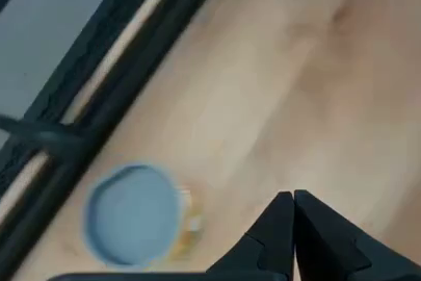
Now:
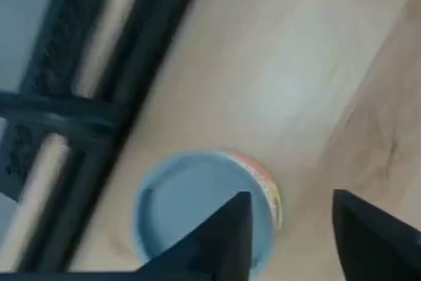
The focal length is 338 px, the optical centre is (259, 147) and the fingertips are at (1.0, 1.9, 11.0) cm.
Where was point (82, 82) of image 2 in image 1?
[68, 117]
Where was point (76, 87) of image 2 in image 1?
[64, 120]
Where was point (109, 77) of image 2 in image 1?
[89, 114]
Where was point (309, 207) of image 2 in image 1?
[220, 217]
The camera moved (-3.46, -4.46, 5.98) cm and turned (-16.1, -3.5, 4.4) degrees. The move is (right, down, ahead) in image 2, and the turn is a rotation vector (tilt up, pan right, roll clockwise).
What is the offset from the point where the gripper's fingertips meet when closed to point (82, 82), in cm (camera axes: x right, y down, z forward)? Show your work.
Match in image 1: (68, 117)
Lens distortion: small
Without the rotation = (68, 117) rotated by (16.1, 3.5, -4.4) degrees = (79, 34)
Shift in y = 34 - 82 = -48 px
Pixels from centre = 34 - 147 = -113 px
Depth = (focal length · move down - pixels from centre · move ahead) / shift = (338 · (-4.46) - (-113) · 5.98) / (-48) = (-1507.48 - (-675.74)) / (-48) = -831.74 / (-48) = 17.3 cm
Right of the camera = (x - centre x) · depth / focal length = (82 - 259) · 17.3 / 338 = -9.1 cm
Down from the camera = (y - centre y) · depth / focal length = (82 - 147) · 17.3 / 338 = -3.3 cm
Offset = (right, down, depth) - fingertips = (-9.1, -3.3, 17.3) - (1.0, 1.9, 11.0) = (-10.1, -5.2, 6.3) cm
Would closing now pinch that exact spot? no
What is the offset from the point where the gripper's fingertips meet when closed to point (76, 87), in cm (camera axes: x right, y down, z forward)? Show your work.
Match in image 1: (64, 120)
Lens distortion: small
Without the rotation = (64, 120) rotated by (16.1, 3.5, -4.4) degrees = (75, 37)
Shift in y = 37 - 87 = -50 px
Pixels from centre = 37 - 147 = -110 px
Depth = (focal length · move down - pixels from centre · move ahead) / shift = (338 · (-4.46) - (-110) · 5.98) / (-50) = (-1507.48 - (-657.8)) / (-50) = -849.68 / (-50) = 17.0 cm
Right of the camera = (x - centre x) · depth / focal length = (76 - 259) · 17.0 / 338 = -9.2 cm
Down from the camera = (y - centre y) · depth / focal length = (87 - 147) · 17.0 / 338 = -3.0 cm
Offset = (right, down, depth) - fingertips = (-9.2, -3.0, 17.0) - (1.0, 1.9, 11.0) = (-10.2, -4.9, 6.0) cm
Would closing now pinch that exact spot? no
